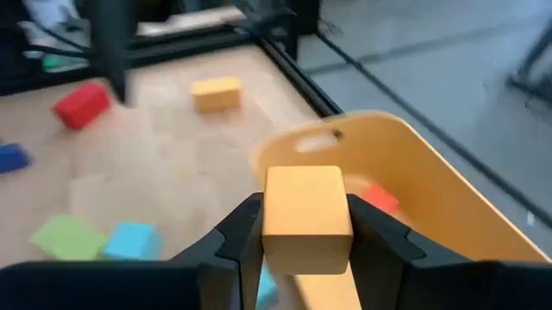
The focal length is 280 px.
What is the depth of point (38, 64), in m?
0.419
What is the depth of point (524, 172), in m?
1.441
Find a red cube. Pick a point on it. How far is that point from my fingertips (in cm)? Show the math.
Where the fingertips would meet: at (304, 204), depth ≈ 10.9 cm
Red cube: at (79, 108), depth ≈ 34.7 cm
Ahead = object depth - fingertip depth = 34.7 - 10.9 = 23.8 cm
Right of the fingertips ≈ -25.8 cm
Down from the fingertips ≈ -8.0 cm
Distance = sqrt(ahead^2 + right^2 + down^2) = sqrt(23.8^2 + (-25.8)^2 + (-8.0)^2) = 36.0 cm
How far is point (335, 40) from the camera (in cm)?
243.8
